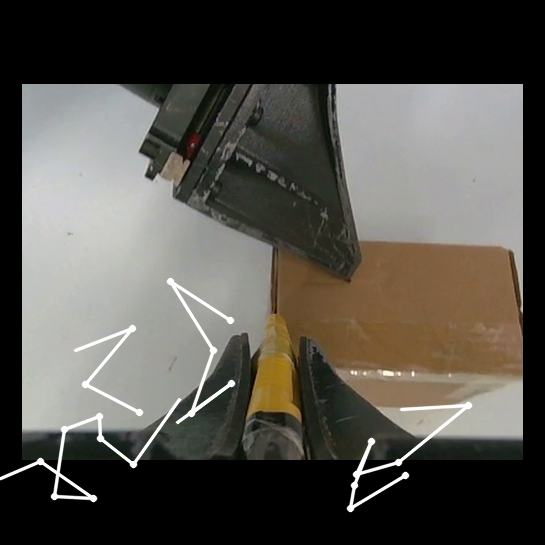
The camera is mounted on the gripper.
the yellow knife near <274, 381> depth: 11.1cm
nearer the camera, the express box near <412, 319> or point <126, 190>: the express box near <412, 319>
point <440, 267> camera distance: 22.0cm
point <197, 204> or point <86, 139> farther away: point <86, 139>
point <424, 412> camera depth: 29.8cm
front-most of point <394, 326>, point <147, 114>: point <394, 326>
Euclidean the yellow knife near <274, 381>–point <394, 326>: 11.0cm
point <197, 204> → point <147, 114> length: 23.9cm
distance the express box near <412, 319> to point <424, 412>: 11.5cm
